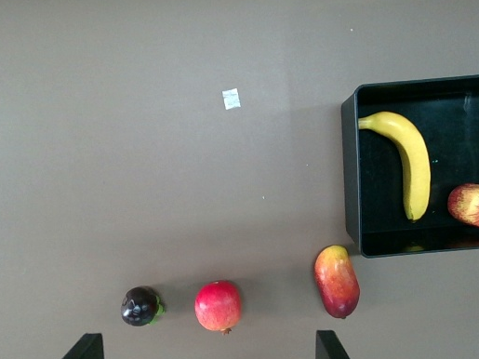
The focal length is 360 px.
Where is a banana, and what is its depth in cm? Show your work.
Location: (390, 125)
Opposite edges: (379, 112), (428, 202)
Size in the image = sqrt((428 - 379)^2 + (202 - 112)^2) = 102 px
Physical size: about 16.2 cm
Distance from the camera = focal length * physical size / size in the image = 360 * 16.2 / 102 = 57.2 cm
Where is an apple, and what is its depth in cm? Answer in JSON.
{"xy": [478, 205], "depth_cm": 53.7}
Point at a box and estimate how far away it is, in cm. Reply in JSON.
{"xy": [470, 118], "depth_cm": 58.0}
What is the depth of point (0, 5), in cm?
56.0
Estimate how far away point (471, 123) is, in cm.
58.1
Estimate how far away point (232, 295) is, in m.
0.58
